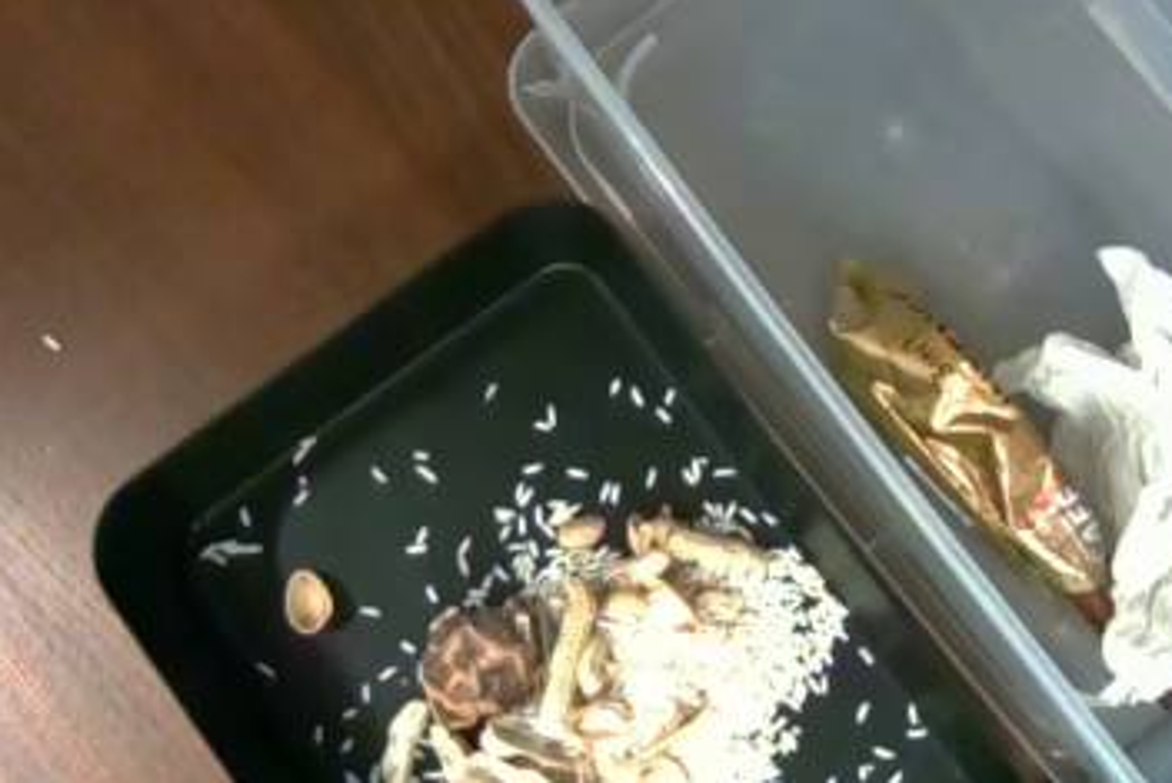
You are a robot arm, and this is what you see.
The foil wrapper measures 32 mm across.
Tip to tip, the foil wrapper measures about 115 mm.
